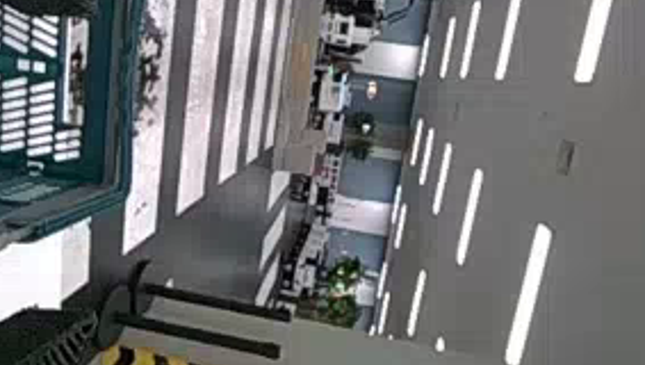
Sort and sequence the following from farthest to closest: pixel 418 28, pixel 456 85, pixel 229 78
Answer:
pixel 418 28 → pixel 456 85 → pixel 229 78

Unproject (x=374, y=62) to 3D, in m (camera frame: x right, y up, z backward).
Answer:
(1.406, 3.284, -13.566)

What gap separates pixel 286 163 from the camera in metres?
6.784

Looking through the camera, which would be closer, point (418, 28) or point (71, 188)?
point (71, 188)

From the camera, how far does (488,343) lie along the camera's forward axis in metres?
4.988

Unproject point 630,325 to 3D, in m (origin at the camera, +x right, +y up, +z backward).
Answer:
(1.654, -0.769, -2.828)

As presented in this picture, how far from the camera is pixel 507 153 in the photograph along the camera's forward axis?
18.013ft

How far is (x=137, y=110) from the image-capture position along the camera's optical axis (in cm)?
238.5

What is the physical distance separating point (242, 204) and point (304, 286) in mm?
5264

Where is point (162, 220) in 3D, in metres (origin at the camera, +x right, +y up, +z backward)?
(-0.983, -0.232, -2.982)

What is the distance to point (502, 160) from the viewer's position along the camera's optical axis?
18.486 feet

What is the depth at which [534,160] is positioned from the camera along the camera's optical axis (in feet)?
15.249

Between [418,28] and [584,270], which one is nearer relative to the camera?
[584,270]

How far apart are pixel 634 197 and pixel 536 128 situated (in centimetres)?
186.0

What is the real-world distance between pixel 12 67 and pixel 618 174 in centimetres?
347.4

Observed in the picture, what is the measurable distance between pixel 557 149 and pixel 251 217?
3352mm

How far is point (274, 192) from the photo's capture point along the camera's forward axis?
7371 mm

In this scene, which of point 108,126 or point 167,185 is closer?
point 108,126

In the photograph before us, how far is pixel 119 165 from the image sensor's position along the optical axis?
1.366ft

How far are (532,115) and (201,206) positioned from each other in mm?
3255

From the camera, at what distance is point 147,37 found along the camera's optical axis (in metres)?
2.329

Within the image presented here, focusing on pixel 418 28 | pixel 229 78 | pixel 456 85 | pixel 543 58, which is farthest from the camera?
pixel 418 28

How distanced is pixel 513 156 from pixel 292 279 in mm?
5889
